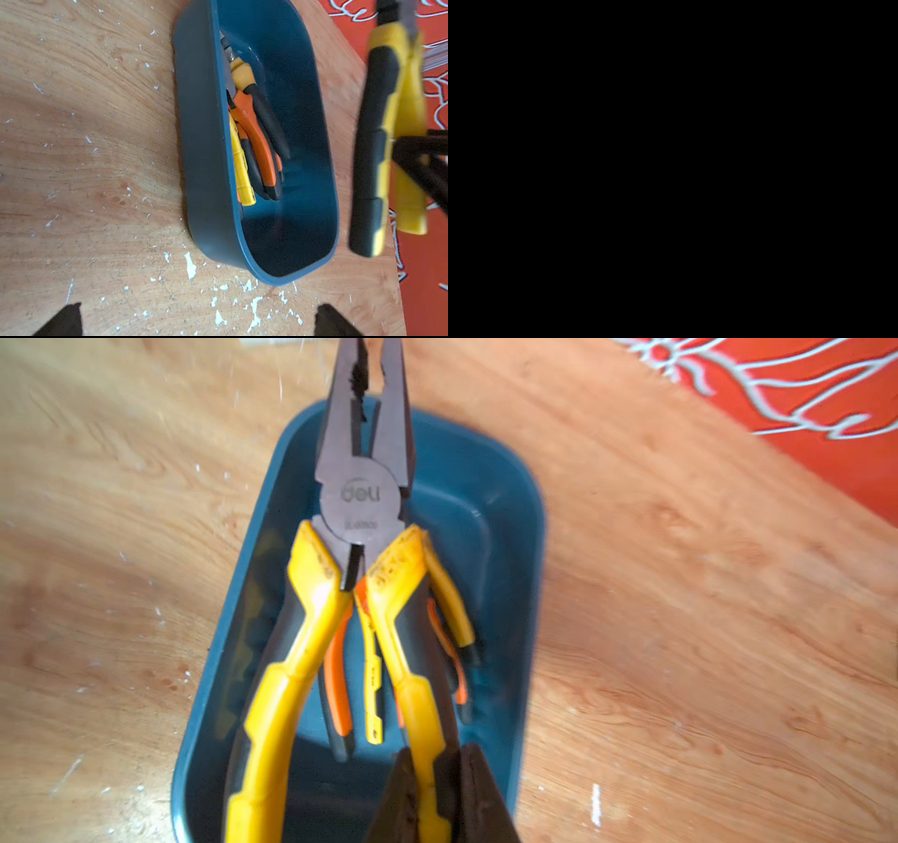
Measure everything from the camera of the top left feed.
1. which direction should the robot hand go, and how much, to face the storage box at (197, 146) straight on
right: 0.003 metres / up: 0.013 metres
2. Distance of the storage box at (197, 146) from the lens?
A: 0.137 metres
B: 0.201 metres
B
